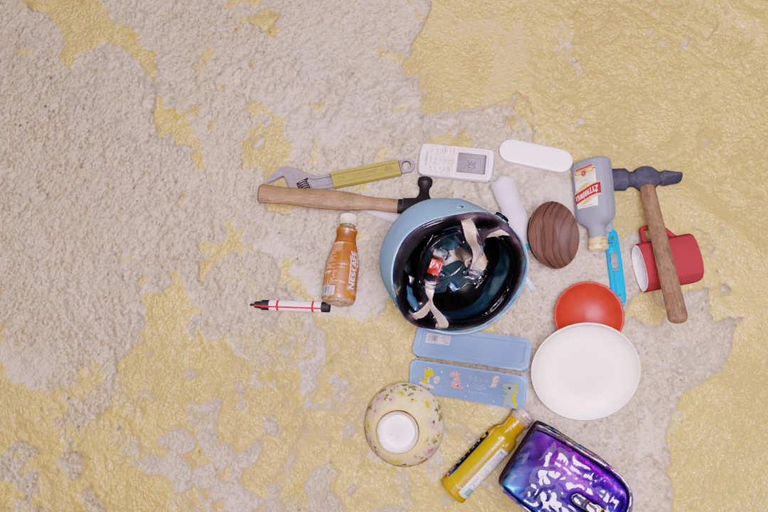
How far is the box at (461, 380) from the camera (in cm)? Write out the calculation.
Edges: (410, 363), (528, 381)
Real size ≈ 20.5 cm
Apparent size = sqrt((528 - 410)^2 + (381 - 363)^2) = 119 px
Focal length ≈ 650 px
Distance = focal length * real size / apparent size = 650 * 20.5 / 119 = 112.0 cm
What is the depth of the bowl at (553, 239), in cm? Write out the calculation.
Edges: (553, 201), (553, 268)
Real size ≈ 11.9 cm
Apparent size = 268 - 201 = 67 px
Distance = focal length * real size / apparent size = 650 * 11.9 / 67 = 115.4 cm
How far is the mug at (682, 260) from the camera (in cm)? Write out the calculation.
Edges: (631, 257), (702, 257)
Real size ≈ 12.4 cm
Apparent size = 702 - 631 = 71 px
Distance = focal length * real size / apparent size = 650 * 12.4 / 71 = 113.5 cm
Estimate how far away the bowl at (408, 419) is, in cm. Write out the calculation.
Edges: (403, 382), (403, 466)
Real size ≈ 14.3 cm
Apparent size = 466 - 382 = 84 px
Distance = focal length * real size / apparent size = 650 * 14.3 / 84 = 110.7 cm
